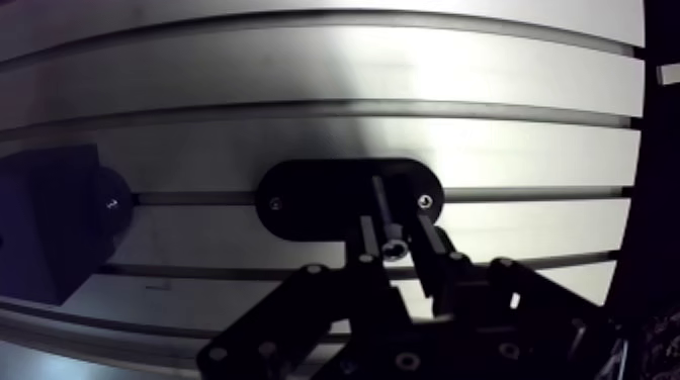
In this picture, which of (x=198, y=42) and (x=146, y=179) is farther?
(x=146, y=179)

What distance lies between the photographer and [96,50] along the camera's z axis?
0.19 metres

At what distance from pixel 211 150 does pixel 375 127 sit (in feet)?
0.30

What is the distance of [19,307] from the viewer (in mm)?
254

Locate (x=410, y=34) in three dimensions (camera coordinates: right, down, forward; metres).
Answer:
(0.045, -0.085, 0.192)

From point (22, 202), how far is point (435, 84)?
22.5 cm

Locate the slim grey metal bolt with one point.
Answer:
(381, 206)

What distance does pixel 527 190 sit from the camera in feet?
0.73

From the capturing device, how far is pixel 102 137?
210mm

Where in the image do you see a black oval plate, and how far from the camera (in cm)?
[314, 197], 20.8 cm

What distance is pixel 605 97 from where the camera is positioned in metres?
0.20

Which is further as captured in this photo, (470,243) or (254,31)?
(470,243)

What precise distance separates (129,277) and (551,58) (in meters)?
0.31

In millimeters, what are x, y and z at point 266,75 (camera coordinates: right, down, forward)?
(-31, -63, 200)

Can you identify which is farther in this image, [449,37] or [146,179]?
[146,179]

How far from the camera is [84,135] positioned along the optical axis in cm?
20.9

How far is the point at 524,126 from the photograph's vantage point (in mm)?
206

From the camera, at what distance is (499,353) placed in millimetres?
79

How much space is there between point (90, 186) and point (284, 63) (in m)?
0.14
